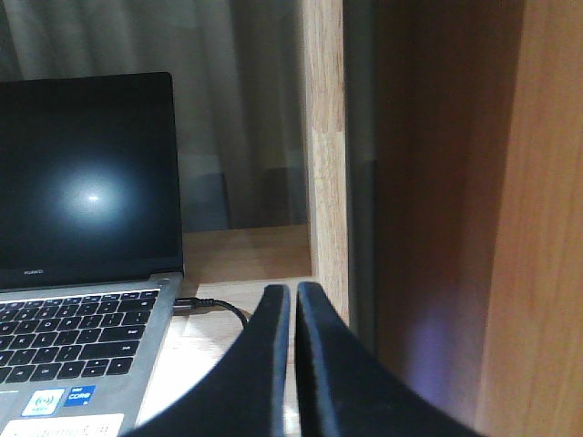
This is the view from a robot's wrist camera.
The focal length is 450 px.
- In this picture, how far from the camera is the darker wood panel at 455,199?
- 44.4 cm.
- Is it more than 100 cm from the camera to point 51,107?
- No.
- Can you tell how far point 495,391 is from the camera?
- 35.9 cm.
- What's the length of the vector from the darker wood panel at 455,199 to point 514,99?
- 12.5 cm.
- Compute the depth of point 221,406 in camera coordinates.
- 6.5 cm.
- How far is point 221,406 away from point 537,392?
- 30.2 cm.
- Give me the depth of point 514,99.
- 34.4 cm.
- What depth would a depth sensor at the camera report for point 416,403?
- 6.6 cm.
